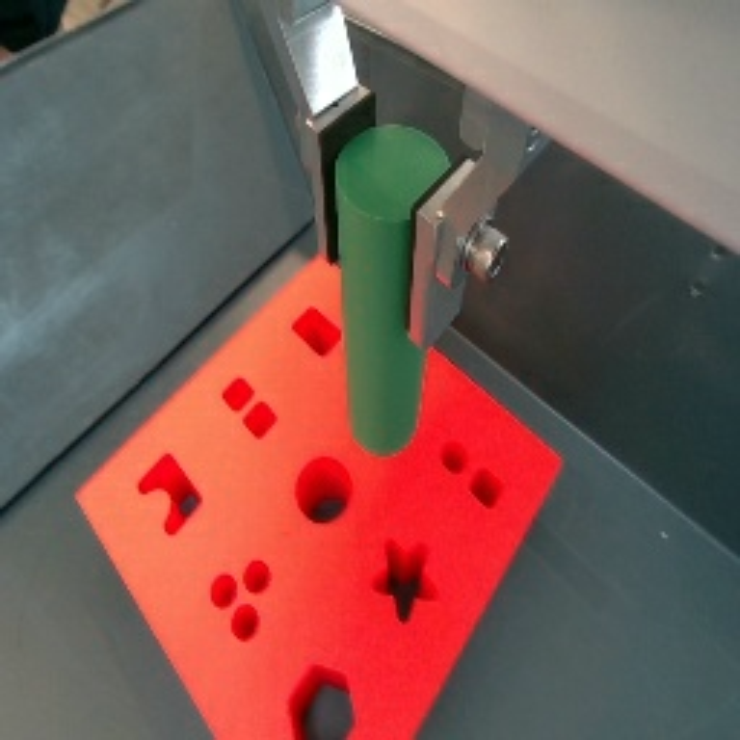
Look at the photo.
Taking depth into account, what's the distance between the spot at pixel x=591, y=461 and the spot at pixel x=596, y=620, in centimetres?
=> The distance separating the spot at pixel x=591, y=461 and the spot at pixel x=596, y=620 is roughly 9.1 centimetres.
What distance separates the spot at pixel x=524, y=397 from the spot at pixel x=409, y=91, in centimetres?
=> A string stretched from the spot at pixel x=524, y=397 to the spot at pixel x=409, y=91 would measure 21.2 centimetres.
So how far away from us is the spot at pixel x=524, y=397 in this picture, in centimetres?
=> The spot at pixel x=524, y=397 sits 37.7 centimetres from the camera.
Tell me the distance from the camera to the spot at pixel x=409, y=91. Answer in centimetres.
=> The camera sees the spot at pixel x=409, y=91 at a depth of 36.6 centimetres.
What's the z-distance of the spot at pixel x=591, y=461 from the camera, in centimetres?
=> Along the camera's viewing axis, the spot at pixel x=591, y=461 is 35.0 centimetres out.
Report the depth value at the spot at pixel x=73, y=524. Answer in centimetres.
=> From the lens, the spot at pixel x=73, y=524 is about 33.5 centimetres away.
In this picture, how far from the camera is the spot at pixel x=281, y=498, in centimetres?
=> From the viewpoint of this photo, the spot at pixel x=281, y=498 is 28.9 centimetres away.
Work out how far the spot at pixel x=596, y=620 is from the camera's viewpoint. Answer in centimetres.
=> The distance between the lens and the spot at pixel x=596, y=620 is 29.8 centimetres.
